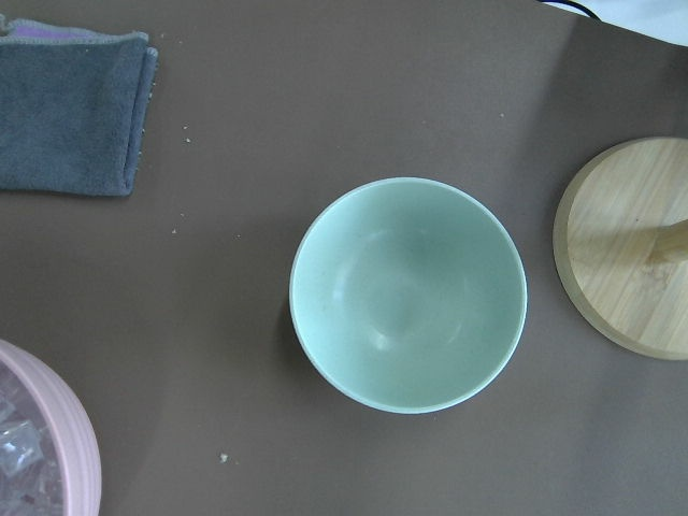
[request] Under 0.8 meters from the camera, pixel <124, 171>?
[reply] Yes
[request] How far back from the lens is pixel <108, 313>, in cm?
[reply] 34.4 centimeters
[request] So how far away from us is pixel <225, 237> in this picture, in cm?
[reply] 35.0 centimeters
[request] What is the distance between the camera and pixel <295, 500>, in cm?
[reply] 32.0 centimeters
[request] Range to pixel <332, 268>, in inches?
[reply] 12.5 inches
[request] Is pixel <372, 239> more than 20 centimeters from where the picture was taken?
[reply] Yes
